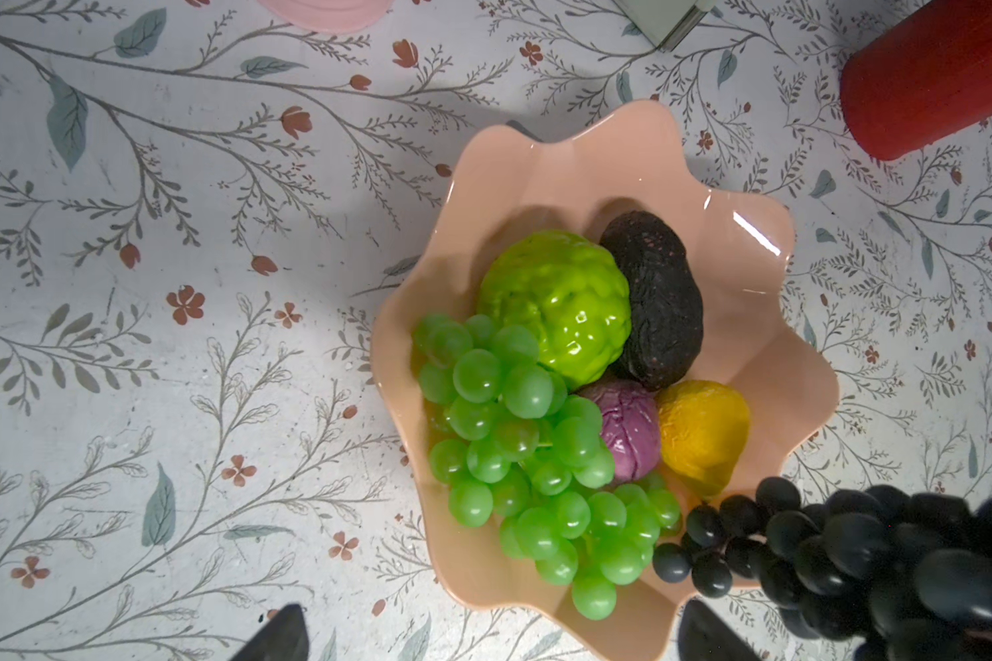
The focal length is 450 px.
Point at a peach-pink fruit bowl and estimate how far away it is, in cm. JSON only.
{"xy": [523, 184], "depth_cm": 22.4}
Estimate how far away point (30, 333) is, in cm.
19.7
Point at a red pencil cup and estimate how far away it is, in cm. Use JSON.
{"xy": [983, 49], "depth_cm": 29.1}
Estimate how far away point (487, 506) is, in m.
0.18
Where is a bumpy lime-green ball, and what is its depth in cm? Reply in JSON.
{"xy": [554, 287], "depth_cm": 19.2}
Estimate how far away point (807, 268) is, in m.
0.35
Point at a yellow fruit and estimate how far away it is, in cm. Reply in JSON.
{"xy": [705, 417], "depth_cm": 23.1}
